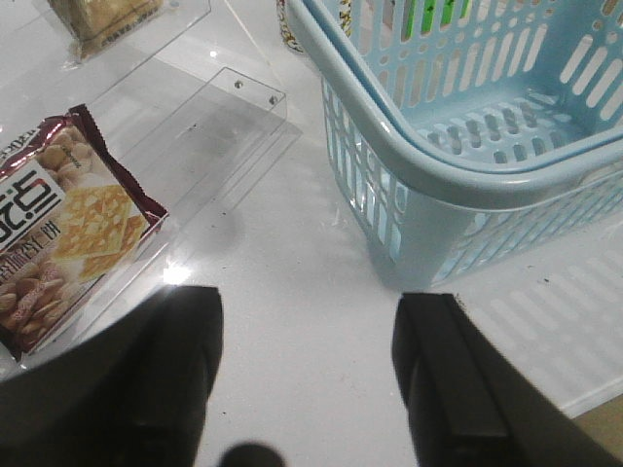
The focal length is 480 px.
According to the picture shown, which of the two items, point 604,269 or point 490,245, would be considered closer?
point 490,245

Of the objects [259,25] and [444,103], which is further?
[259,25]

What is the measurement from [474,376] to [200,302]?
5.8 centimetres

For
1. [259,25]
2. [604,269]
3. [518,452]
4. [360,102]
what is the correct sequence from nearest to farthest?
[518,452] < [360,102] < [604,269] < [259,25]

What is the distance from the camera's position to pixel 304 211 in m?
0.435

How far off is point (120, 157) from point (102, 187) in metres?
0.135

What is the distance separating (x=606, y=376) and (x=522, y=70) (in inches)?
11.81

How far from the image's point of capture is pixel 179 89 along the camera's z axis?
53.0cm

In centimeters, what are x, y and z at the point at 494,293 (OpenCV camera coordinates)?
(14.7, 6.6, 38.7)

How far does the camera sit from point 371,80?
0.256 metres

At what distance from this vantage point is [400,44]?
40.6 cm

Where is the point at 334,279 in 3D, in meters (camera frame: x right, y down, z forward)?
(0.018, 0.056, 0.395)

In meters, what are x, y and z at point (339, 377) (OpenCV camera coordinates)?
(0.020, 0.121, 0.350)

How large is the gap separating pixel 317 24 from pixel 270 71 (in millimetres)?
272

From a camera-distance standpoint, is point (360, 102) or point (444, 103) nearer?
point (360, 102)

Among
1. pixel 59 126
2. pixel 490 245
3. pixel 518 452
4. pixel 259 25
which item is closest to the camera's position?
pixel 518 452

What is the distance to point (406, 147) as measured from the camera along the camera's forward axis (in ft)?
0.755

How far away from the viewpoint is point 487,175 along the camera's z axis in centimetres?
21.8

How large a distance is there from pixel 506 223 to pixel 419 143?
0.377ft

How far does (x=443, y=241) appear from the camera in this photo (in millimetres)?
301

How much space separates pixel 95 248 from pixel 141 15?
193 mm

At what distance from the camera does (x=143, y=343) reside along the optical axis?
0.291ft

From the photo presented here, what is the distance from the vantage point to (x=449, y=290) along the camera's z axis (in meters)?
0.388
